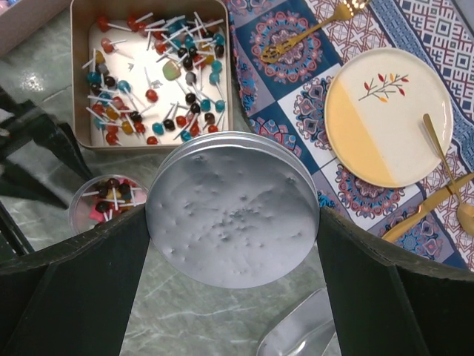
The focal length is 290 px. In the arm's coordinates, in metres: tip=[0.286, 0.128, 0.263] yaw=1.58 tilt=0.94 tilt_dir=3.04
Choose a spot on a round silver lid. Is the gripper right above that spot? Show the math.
Round silver lid: pixel (232, 209)
Where the gripper would land: (232, 212)
Gap right in the image ~ -0.002 m
Gap up in the image ~ 0.002 m
Image right, in the arm's axes = (cos(yaw), sin(yaw)) = (cos(1.58), sin(1.58)) = (-0.009, 1.000)
Image up, in the arm's axes = (-sin(yaw), cos(yaw)) = (-1.000, -0.009)
Move = gap right * image right + gap up * image up = -0.002 * (-0.009, 1.000) + 0.002 * (-1.000, -0.009) = (-0.002, -0.002) m
Goal = tip + move = (0.286, 0.128) + (-0.002, -0.002) = (0.284, 0.126) m
Length of the move = sqrt((-0.002)**2 + (-0.002)**2) = 0.003 m
Lined up (within 0.02 m)? 0.003 < 0.02, so yes
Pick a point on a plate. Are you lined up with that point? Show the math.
Plate: pixel (381, 94)
Where the gripper would land: (232, 212)
Gap right in the image ~ 0.247 m
Gap up in the image ~ 0.157 m
Image right, in the arm's axes = (cos(yaw), sin(yaw)) = (cos(1.58), sin(1.58)) = (-0.009, 1.000)
Image up, in the arm's axes = (-sin(yaw), cos(yaw)) = (-1.000, -0.009)
Move = gap right * image right + gap up * image up = 0.247 * (-0.009, 1.000) + 0.157 * (-1.000, -0.009) = (-0.159, 0.246) m
Goal = tip + move = (0.286, 0.128) + (-0.159, 0.246) = (0.127, 0.374) m
Length of the move = sqrt((-0.159)**2 + 0.246**2) = 0.293 m
Lined up (within 0.02 m)? 0.293 >= 0.02, so no
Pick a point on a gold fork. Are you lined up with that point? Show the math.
Gold fork: pixel (346, 11)
Where the gripper would land: (232, 212)
Gap right in the image ~ 0.197 m
Gap up in the image ~ 0.283 m
Image right, in the arm's axes = (cos(yaw), sin(yaw)) = (cos(1.58), sin(1.58)) = (-0.009, 1.000)
Image up, in the arm's axes = (-sin(yaw), cos(yaw)) = (-1.000, -0.009)
Move = gap right * image right + gap up * image up = 0.197 * (-0.009, 1.000) + 0.283 * (-1.000, -0.009) = (-0.285, 0.194) m
Goal = tip + move = (0.286, 0.128) + (-0.285, 0.194) = (0.001, 0.322) m
Length of the move = sqrt((-0.285)**2 + 0.194**2) = 0.345 m
Lined up (within 0.02 m)? 0.345 >= 0.02, so no
